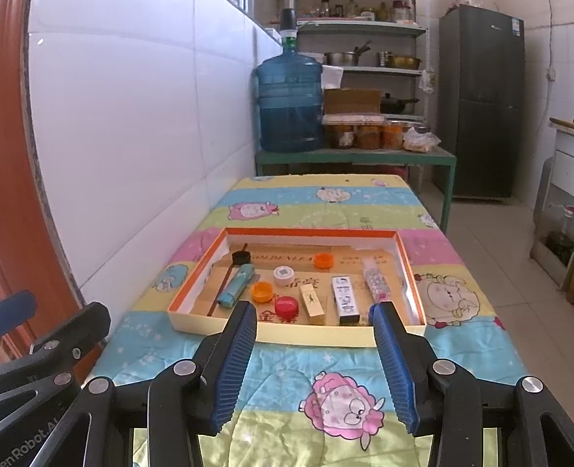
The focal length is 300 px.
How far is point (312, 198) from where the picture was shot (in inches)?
28.88

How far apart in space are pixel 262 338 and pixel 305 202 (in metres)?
0.435

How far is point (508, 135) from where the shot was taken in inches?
67.58

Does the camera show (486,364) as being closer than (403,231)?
Yes

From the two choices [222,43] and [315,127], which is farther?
[315,127]

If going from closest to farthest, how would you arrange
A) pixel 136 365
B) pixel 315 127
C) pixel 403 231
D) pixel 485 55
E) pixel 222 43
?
pixel 136 365 < pixel 403 231 < pixel 222 43 < pixel 315 127 < pixel 485 55

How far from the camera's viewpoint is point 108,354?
313mm

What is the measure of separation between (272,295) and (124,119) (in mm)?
333

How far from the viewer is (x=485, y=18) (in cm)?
134.8

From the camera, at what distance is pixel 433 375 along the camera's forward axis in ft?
0.230

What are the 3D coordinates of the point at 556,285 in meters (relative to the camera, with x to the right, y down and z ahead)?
(1.297, 0.266, 1.034)

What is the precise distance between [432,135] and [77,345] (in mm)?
1325

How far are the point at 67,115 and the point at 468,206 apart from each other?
2.266 metres

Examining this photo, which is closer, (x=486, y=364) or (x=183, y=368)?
(x=183, y=368)

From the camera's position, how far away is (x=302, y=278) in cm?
43.2

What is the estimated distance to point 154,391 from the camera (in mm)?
69

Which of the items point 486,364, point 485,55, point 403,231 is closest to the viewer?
point 486,364

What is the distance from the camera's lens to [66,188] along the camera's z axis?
0.932ft

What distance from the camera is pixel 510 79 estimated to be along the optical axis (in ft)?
4.966

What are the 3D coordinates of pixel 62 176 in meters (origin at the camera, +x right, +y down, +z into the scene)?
(-0.260, -0.063, 0.276)

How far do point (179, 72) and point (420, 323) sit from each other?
603 millimetres

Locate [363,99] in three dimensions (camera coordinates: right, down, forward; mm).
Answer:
(313, -569, 1177)

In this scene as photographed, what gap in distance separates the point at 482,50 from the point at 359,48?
91.1cm
